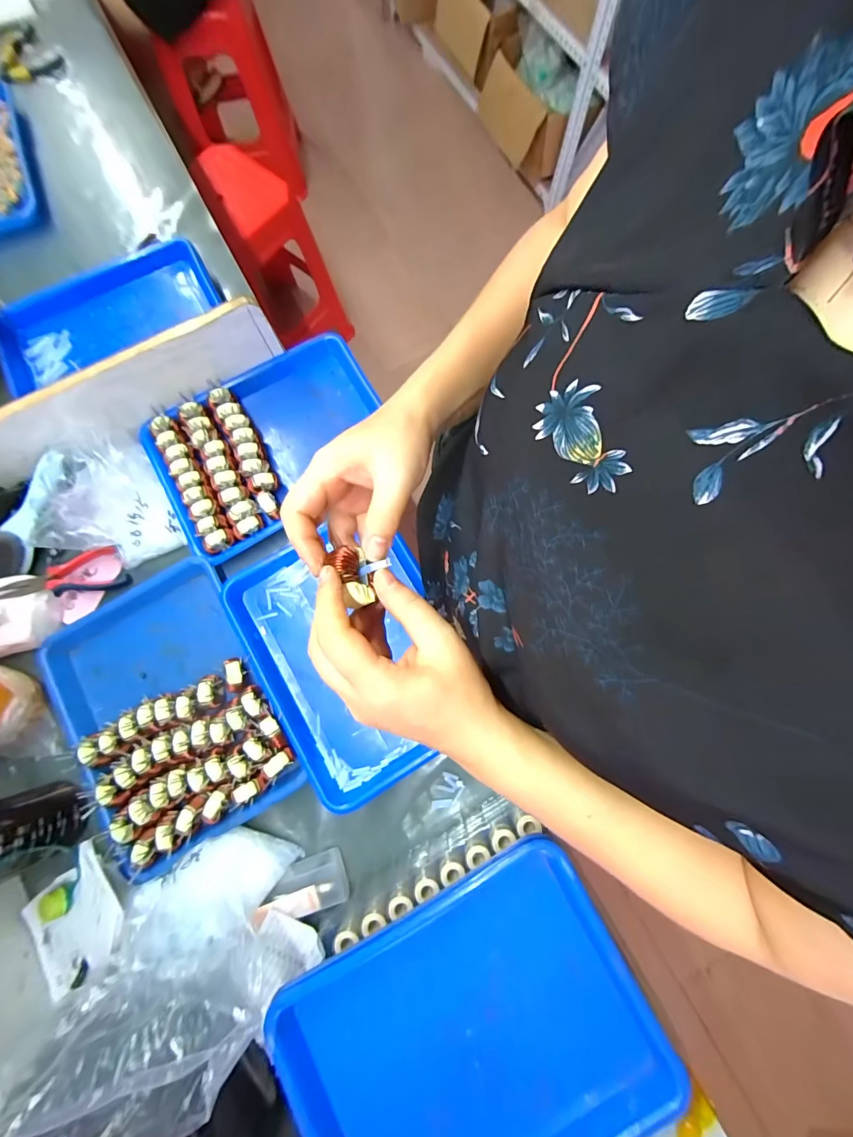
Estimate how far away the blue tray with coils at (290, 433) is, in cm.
61.7
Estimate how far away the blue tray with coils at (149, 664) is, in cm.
53.1
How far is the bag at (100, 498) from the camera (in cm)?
55.8
